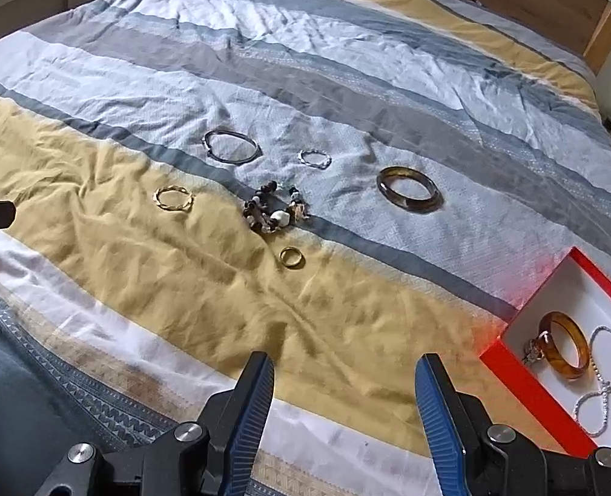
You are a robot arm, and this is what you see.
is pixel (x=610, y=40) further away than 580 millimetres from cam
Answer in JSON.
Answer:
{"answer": true}
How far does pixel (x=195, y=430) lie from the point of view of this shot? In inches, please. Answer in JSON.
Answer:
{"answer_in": 2.9}
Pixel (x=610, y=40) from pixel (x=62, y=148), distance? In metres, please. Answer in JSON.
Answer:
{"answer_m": 2.078}
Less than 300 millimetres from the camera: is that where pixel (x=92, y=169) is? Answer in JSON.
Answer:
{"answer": false}
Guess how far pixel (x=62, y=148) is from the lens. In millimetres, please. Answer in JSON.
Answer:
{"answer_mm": 385}
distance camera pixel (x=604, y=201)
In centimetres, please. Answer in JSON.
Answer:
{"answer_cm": 55.8}
